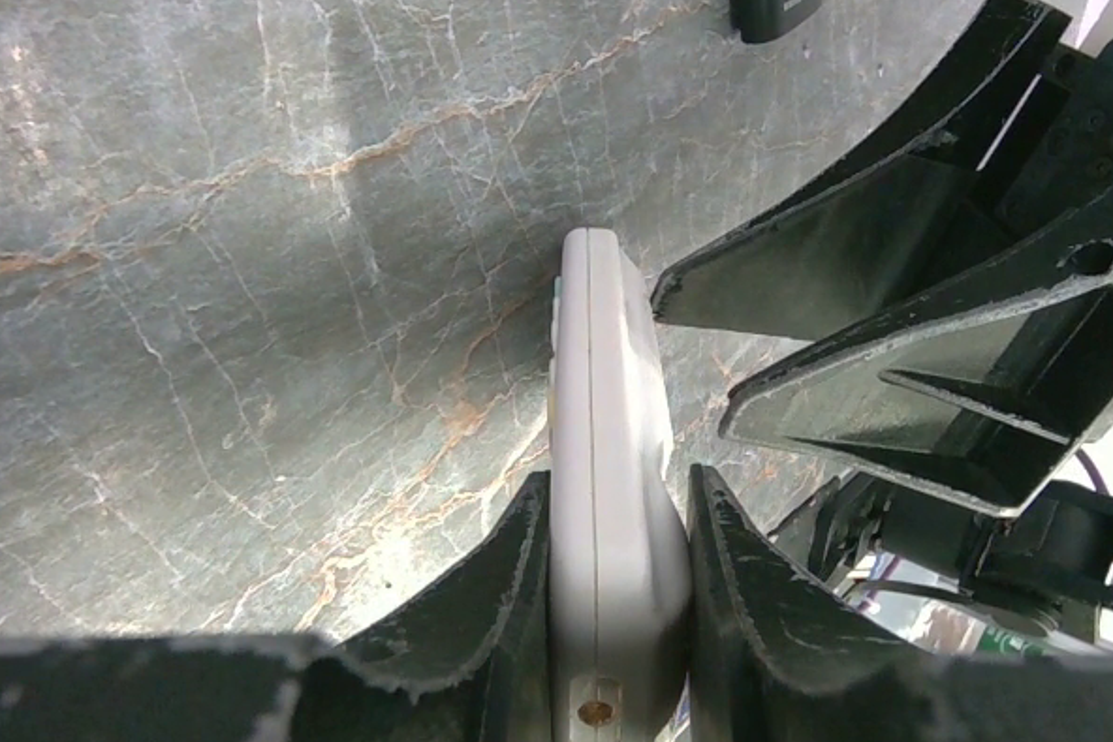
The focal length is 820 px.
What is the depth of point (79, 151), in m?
0.119
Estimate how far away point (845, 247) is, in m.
0.214
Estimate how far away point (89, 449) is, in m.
0.133
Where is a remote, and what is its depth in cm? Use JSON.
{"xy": [611, 455], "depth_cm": 12.2}
